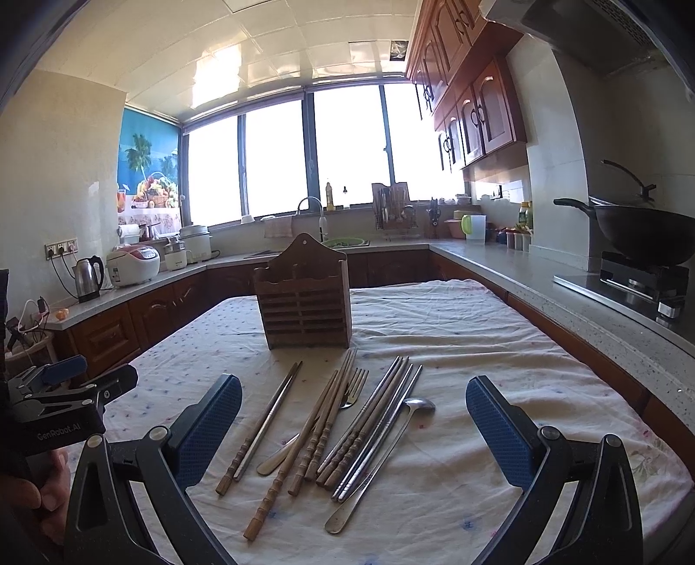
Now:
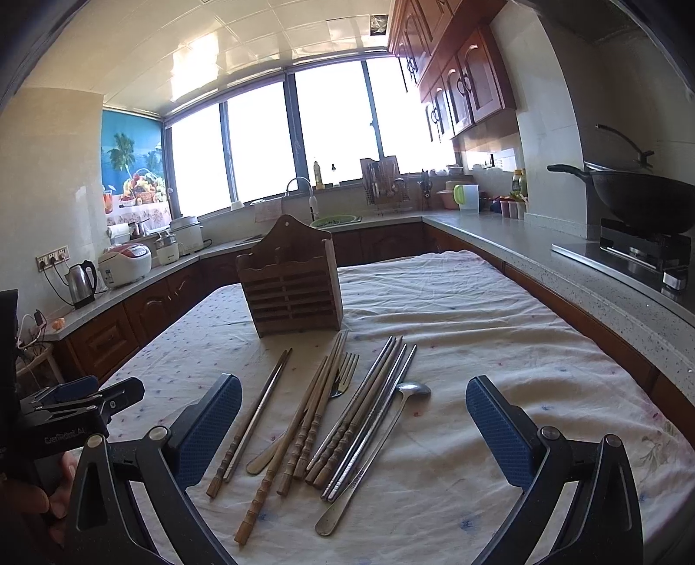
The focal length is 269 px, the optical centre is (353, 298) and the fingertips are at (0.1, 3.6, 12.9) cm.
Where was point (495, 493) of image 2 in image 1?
[495, 498]
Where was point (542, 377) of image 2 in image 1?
[539, 397]
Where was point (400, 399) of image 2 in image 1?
[406, 412]
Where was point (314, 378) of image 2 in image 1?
[325, 389]
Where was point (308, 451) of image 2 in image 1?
[319, 455]
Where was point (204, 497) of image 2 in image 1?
[213, 494]
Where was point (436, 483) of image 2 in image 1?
[440, 487]
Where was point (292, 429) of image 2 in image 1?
[303, 435]
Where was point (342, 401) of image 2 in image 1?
[352, 412]
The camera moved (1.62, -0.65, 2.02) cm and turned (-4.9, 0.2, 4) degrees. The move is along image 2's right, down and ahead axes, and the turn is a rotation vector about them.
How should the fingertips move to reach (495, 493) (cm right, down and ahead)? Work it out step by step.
In image 1: (495, 498)
Lens distortion: large, but it has little effect on this depth
Corrected for the turn = (495, 498) rotated by (4.9, -0.2, -4) degrees = (498, 455)
Disparity in y = 455 - 493 = -38 px
Pixels from centre = 455 - 298 = 157 px
Depth = (focal length * move down - pixels from centre * move ahead) / disparity = (269 * (-0.65) - 157 * 2.02) / (-38) = (-174.85 - 317.14) / (-38) = -491.99 / (-38) = 12.9 cm
Right of the camera ~ 9.9 cm
Down from the camera ~ 13.6 cm
Offset = (right, down, depth) - fingertips = (9.9, 13.6, 12.9) - (0.1, 3.6, 12.9) = (9.8, 10.0, 0.0) cm
Between the fingers? no
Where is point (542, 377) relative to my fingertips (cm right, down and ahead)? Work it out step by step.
In image 1: (539, 397)
Lens distortion: too large to triangulate
Depth ~ 21.5 cm
Right of the camera ~ 19.4 cm
Down from the camera ~ 8.0 cm
Offset = (right, down, depth) - fingertips = (19.4, 8.0, 21.5) - (0.1, 3.6, 12.9) = (19.3, 4.4, 8.6) cm
Between the fingers? no
